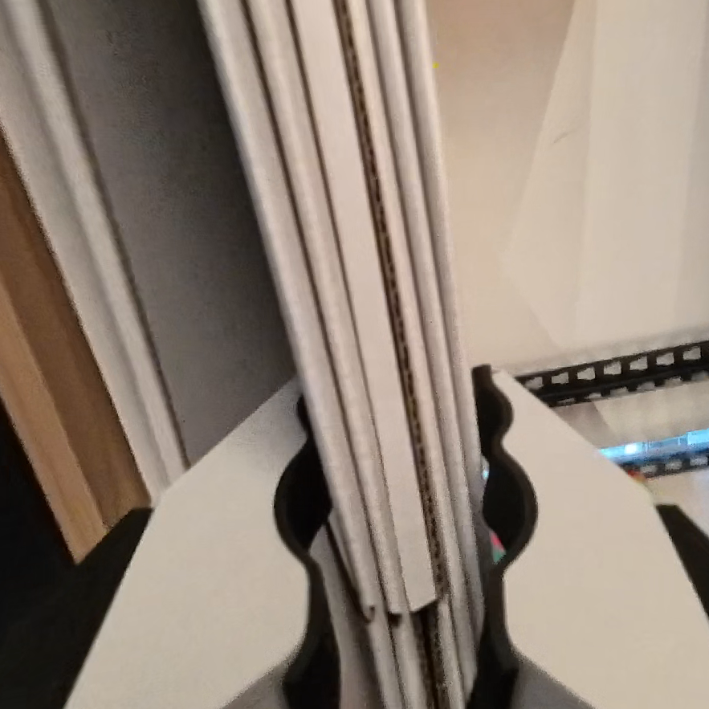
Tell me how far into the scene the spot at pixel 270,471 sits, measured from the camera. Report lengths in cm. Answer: 10.0 cm
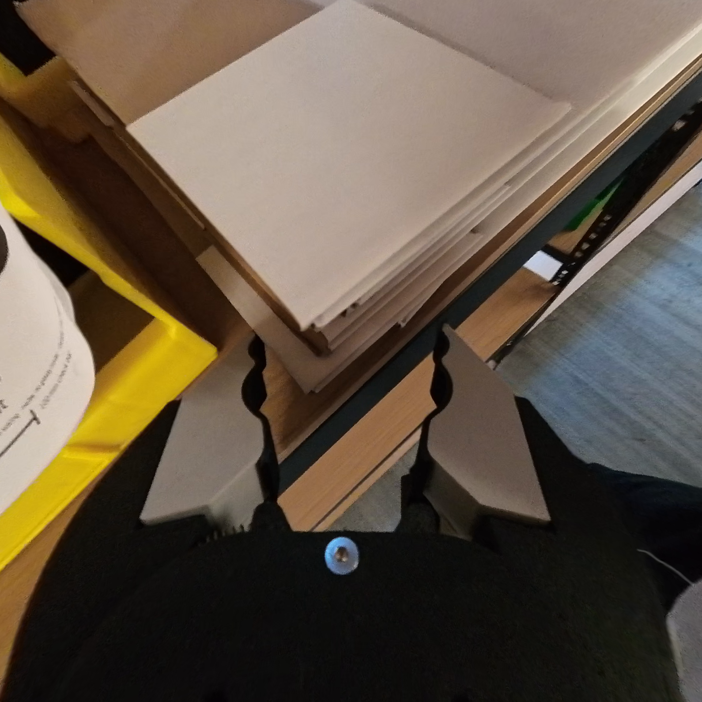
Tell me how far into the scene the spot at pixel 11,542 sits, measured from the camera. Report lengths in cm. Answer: 12.2 cm
